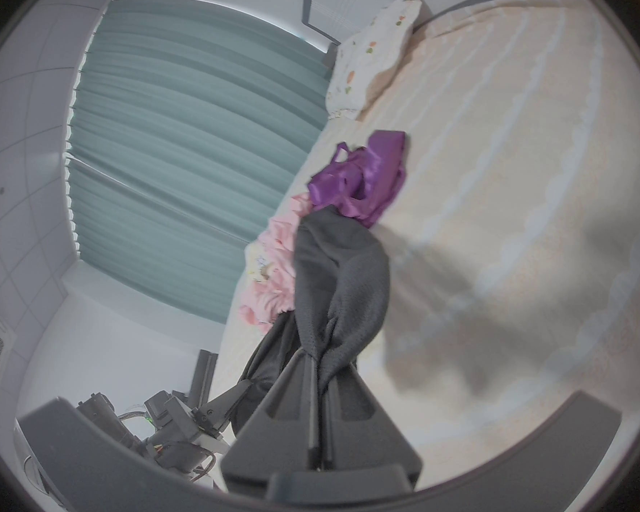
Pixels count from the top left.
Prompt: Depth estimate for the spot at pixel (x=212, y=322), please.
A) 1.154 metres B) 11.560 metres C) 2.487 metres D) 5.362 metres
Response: C)

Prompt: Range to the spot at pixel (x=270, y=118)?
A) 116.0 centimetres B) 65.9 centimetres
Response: A)

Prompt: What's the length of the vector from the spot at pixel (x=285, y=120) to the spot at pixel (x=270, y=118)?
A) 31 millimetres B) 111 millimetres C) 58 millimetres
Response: B)

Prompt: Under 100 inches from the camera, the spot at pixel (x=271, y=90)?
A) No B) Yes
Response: B)

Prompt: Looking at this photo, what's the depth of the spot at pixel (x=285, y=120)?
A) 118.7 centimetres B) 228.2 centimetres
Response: A)

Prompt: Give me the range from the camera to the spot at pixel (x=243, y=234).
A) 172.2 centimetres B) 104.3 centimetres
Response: A)

